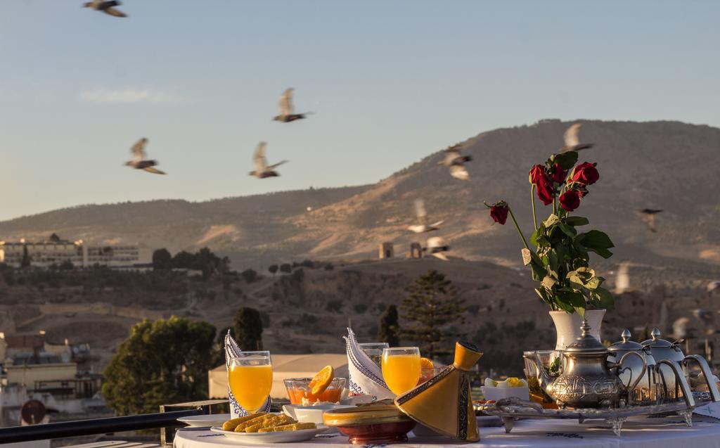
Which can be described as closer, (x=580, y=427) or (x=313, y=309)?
(x=580, y=427)

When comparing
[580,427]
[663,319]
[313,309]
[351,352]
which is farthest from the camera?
[313,309]

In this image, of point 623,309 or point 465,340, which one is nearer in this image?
point 465,340

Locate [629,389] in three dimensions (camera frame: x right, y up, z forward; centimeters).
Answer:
(69, -42, 274)

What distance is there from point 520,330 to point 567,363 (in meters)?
62.6

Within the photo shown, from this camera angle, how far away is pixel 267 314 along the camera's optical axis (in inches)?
2810

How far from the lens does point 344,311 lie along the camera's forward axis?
7519 cm

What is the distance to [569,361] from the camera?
9.07 feet

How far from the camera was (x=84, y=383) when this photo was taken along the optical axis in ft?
179

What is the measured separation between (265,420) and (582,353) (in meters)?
0.81

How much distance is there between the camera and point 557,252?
307 centimetres

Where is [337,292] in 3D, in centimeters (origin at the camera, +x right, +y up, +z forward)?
(-168, -507, 7869)

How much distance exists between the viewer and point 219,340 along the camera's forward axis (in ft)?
192

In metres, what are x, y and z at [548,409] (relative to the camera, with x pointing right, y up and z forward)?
(0.47, -0.46, 2.68)

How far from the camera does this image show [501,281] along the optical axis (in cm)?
7931

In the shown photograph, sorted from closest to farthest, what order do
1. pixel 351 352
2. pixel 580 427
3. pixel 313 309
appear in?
pixel 580 427
pixel 351 352
pixel 313 309

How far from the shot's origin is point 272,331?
68.0 metres

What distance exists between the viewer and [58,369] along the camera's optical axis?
55.5 meters

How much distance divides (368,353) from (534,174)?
0.73 m

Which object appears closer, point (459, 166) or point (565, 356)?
point (565, 356)

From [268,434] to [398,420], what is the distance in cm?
31

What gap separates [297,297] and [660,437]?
7615 centimetres

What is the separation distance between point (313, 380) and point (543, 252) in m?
0.76
